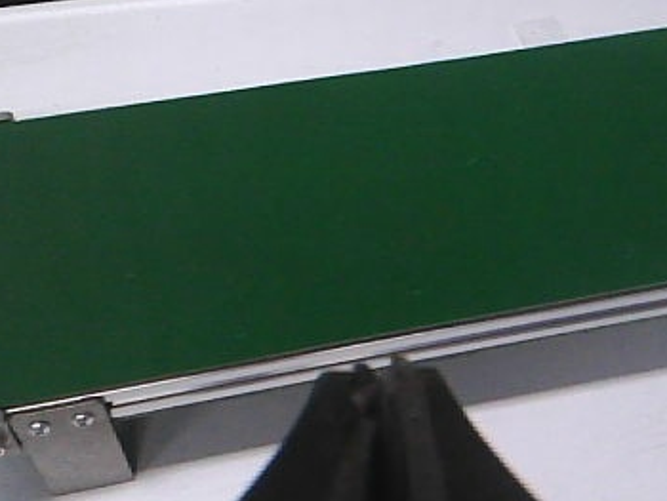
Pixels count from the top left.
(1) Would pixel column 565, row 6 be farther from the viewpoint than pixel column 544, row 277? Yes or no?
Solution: Yes.
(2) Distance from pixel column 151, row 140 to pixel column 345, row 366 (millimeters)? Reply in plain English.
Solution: From pixel column 345, row 366 to pixel column 151, row 140 it is 144 mm.
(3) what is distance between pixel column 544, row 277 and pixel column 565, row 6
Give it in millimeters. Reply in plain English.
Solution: Between pixel column 544, row 277 and pixel column 565, row 6, the distance is 275 mm.
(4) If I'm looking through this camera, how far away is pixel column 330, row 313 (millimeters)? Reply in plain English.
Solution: The picture puts pixel column 330, row 313 at a depth of 367 mm.
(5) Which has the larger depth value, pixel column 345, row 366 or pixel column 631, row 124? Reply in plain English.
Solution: As for pixel column 345, row 366 and pixel column 631, row 124, the farther away is pixel column 631, row 124.
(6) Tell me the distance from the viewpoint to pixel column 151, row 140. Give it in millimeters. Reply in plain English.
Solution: Relative to the camera, pixel column 151, row 140 sits at a depth of 425 mm.
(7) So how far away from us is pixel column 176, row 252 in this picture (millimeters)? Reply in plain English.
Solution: Pixel column 176, row 252 sits 387 mm from the camera.
